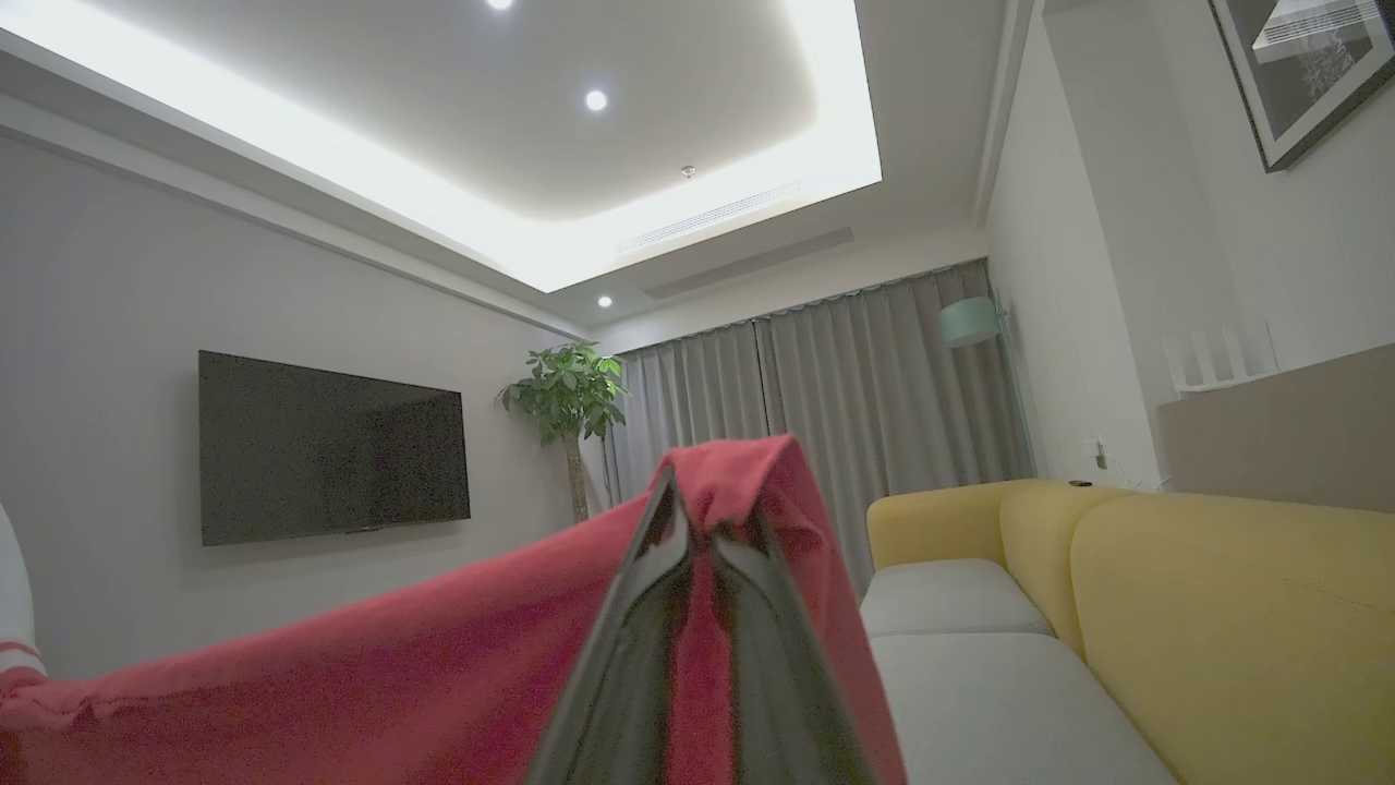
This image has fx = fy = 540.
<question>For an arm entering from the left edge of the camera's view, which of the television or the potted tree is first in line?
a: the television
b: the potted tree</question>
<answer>a</answer>
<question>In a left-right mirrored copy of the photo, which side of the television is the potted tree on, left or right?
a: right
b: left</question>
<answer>b</answer>
